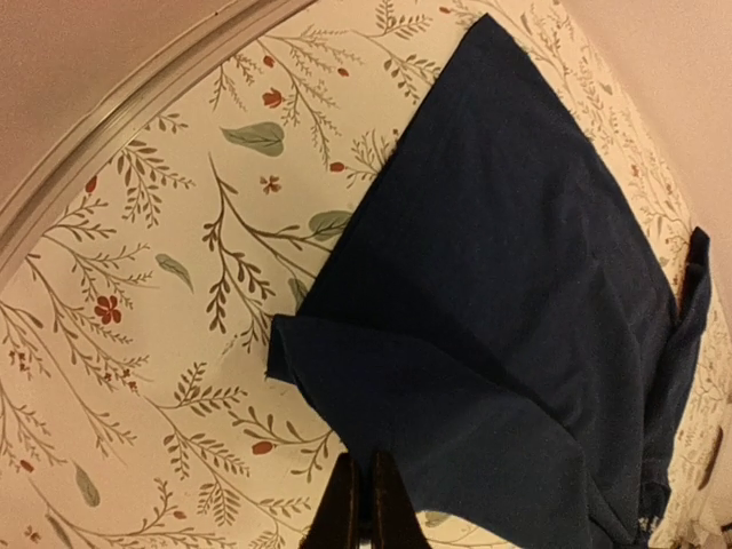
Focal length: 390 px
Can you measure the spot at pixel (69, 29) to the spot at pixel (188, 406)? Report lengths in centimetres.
Around 18.3 cm

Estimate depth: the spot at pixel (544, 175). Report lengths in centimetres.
Around 26.3 cm

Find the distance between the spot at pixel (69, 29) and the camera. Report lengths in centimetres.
Around 11.2 cm

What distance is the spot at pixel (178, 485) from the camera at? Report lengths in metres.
Around 0.162 m

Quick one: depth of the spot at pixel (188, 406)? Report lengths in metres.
Around 0.168 m

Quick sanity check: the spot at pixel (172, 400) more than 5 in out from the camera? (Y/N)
Y

